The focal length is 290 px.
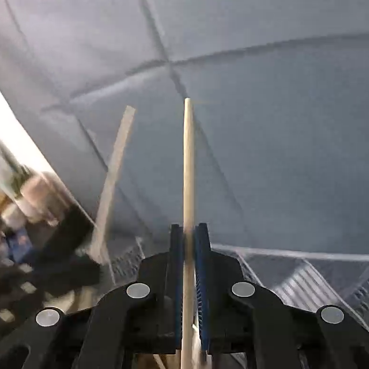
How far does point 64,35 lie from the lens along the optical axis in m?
0.293

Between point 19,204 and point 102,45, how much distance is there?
49.6 cm

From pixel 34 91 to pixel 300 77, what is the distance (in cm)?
38.6

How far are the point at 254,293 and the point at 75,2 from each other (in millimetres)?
317

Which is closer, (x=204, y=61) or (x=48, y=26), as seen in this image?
(x=204, y=61)

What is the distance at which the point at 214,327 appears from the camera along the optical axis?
0.239ft

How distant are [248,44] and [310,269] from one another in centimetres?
32.2

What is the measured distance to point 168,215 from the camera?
475 millimetres

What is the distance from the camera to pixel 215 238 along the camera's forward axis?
1.555 ft

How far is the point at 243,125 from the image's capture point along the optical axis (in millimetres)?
283

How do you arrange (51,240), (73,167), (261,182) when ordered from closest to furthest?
(261,182) → (73,167) → (51,240)

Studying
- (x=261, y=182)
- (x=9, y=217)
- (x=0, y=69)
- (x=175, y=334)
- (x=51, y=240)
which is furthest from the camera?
(x=9, y=217)

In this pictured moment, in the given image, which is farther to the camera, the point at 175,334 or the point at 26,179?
the point at 26,179

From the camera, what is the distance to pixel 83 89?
0.346 metres

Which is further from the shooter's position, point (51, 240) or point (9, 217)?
point (9, 217)

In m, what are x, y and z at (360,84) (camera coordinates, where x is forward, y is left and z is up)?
(0.198, -0.146, 0.079)

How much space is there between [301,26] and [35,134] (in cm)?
48.6

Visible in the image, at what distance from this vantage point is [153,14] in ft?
0.761

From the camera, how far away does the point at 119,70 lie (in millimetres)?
299

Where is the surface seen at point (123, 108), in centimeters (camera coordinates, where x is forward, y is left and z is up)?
(34.0, 7.5, 9.1)

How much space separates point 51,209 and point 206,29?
1.702 ft

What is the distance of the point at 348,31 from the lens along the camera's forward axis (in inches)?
6.80

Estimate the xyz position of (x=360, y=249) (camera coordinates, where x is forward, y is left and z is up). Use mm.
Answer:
(344, -243, -95)
